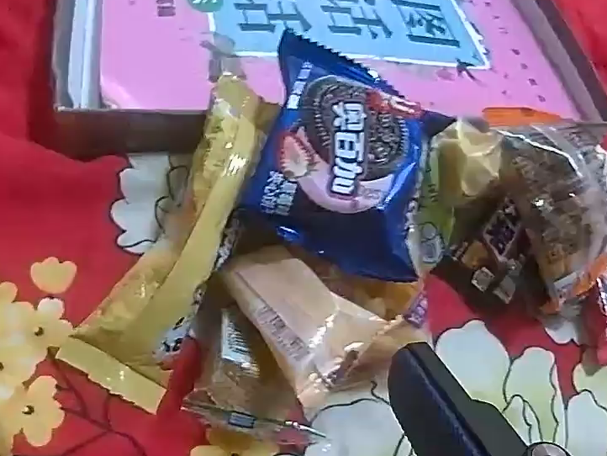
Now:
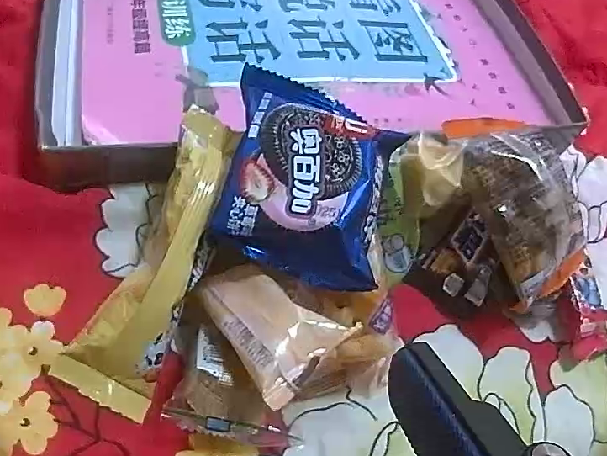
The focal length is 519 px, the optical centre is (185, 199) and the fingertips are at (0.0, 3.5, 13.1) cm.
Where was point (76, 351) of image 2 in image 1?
[87, 333]
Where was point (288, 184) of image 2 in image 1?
[329, 161]
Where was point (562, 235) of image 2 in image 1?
[595, 235]
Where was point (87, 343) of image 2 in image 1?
[100, 326]
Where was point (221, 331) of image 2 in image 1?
[248, 318]
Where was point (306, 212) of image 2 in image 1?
[348, 193]
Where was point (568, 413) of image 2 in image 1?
[588, 419]
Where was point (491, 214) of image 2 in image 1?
[528, 208]
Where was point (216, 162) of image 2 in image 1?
[248, 134]
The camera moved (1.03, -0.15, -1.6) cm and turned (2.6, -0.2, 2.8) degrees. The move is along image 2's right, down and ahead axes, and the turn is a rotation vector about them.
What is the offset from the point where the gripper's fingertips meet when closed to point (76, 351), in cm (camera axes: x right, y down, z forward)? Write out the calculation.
In image 1: (87, 333)
Lens distortion: too large to triangulate
Depth ~ 17.9 cm
Right of the camera ~ -3.9 cm
Down from the camera ~ 5.5 cm
Offset = (right, down, depth) - fingertips = (-3.9, 5.5, 17.9) - (0.0, 3.5, 13.1) = (-3.9, 2.0, 4.8) cm
Would closing now pinch that exact spot? no
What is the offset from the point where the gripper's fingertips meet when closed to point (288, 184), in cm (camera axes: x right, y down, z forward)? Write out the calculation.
In image 1: (329, 161)
Lens distortion: small
Corrected for the turn = (329, 161) rotated by (-2.6, 0.2, -2.8) degrees = (329, 178)
Disparity in x = 329 - 288 = 41 px
Pixels from centre = 329 - 185 = 144 px
Depth = (focal length * move right - pixels from centre * move ahead) / disparity = (519 * 1.03 - 144 * (-1.6)) / 41 = (534.57 - (-230.4)) / 41 = 764.97 / 41 = 18.7 cm
Right of the camera = (x - centre x) * depth / focal length = (288 - 185) * 18.7 / 519 = 3.7 cm
Down from the camera = (y - centre y) * depth / focal length = (184 - 199) * 18.7 / 519 = -0.5 cm
Offset = (right, down, depth) - fingertips = (3.7, -0.5, 18.7) - (0.0, 3.5, 13.1) = (3.7, -4.0, 5.6) cm
Would closing now pinch that exact spot? no
